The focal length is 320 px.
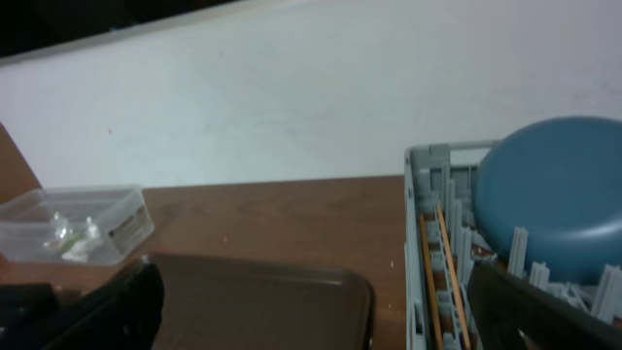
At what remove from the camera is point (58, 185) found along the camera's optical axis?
0.929 meters

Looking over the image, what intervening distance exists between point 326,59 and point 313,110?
100 mm

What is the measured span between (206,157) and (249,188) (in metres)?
0.128

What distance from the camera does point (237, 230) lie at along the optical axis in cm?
58.3

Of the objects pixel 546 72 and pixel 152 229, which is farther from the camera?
pixel 152 229

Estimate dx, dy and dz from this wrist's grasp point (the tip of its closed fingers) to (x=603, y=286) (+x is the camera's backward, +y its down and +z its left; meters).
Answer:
(-0.177, 0.063, -0.257)

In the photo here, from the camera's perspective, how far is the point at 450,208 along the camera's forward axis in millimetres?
472

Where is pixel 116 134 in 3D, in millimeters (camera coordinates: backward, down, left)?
(-784, -97, 481)

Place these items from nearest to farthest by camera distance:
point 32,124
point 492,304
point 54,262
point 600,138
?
point 492,304
point 600,138
point 54,262
point 32,124

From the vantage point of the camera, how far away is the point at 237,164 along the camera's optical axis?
734 millimetres

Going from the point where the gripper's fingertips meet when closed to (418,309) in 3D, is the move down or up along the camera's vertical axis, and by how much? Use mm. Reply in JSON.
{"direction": "down", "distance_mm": 77}

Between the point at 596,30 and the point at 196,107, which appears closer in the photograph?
the point at 596,30

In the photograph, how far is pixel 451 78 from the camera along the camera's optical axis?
1.782 feet

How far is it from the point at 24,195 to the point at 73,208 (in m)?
0.101

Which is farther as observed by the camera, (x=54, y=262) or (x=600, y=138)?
(x=54, y=262)

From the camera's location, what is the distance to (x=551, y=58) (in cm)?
49.5

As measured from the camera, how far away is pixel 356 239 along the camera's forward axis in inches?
19.64

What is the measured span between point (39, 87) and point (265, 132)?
0.602 meters

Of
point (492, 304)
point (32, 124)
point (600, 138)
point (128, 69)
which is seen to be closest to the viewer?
point (492, 304)

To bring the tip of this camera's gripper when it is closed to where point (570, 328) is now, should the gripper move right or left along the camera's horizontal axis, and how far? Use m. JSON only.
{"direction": "right", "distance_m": 0.050}

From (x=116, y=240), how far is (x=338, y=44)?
52.1 centimetres

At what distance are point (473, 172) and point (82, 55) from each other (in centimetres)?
84.8

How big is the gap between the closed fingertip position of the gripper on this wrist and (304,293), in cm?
34.7

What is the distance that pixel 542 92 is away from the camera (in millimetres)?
519

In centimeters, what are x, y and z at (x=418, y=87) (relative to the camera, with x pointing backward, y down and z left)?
(-56.2, -15.5, -19.7)

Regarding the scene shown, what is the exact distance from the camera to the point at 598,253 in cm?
30.0

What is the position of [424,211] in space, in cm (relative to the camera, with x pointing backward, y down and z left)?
(-51.4, 6.2, -19.0)
